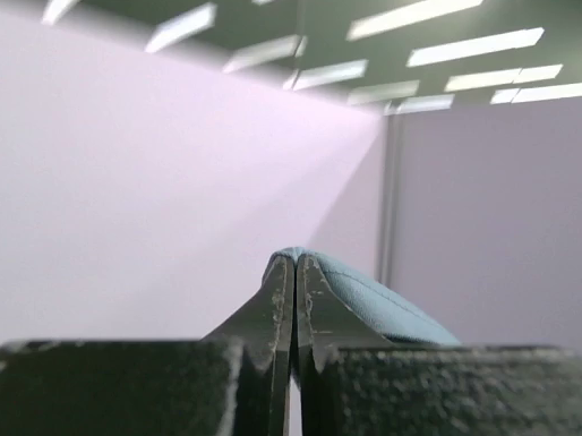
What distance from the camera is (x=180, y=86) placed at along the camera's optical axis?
2.307ft

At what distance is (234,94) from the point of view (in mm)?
777

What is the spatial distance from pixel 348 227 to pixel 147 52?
559mm

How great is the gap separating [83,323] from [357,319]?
641mm

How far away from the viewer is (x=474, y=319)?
0.926 meters

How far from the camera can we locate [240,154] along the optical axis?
31.31 inches

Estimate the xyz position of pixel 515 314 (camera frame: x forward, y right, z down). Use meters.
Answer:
(0.865, 0.446, 0.191)

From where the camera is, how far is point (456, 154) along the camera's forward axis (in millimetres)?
979

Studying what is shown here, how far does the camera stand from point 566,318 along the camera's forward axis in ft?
2.620

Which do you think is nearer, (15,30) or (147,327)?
(15,30)

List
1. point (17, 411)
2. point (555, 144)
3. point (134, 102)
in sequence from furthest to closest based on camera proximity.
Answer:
point (555, 144)
point (134, 102)
point (17, 411)

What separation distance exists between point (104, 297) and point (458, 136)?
785 mm

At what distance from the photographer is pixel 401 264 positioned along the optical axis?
1.065 metres

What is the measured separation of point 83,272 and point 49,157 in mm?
164

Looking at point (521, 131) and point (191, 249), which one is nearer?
point (191, 249)

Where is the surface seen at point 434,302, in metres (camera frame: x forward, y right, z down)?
(0.997, 0.326, 0.193)

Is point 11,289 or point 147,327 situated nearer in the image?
point 11,289

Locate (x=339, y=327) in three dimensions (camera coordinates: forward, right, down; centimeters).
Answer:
(8.6, 0.9, 2.1)

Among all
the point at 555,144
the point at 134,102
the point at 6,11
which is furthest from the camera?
the point at 555,144

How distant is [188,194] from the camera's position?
732mm

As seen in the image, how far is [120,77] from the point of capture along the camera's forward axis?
637 mm

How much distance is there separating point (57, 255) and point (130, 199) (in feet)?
0.413

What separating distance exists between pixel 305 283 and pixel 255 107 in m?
0.731
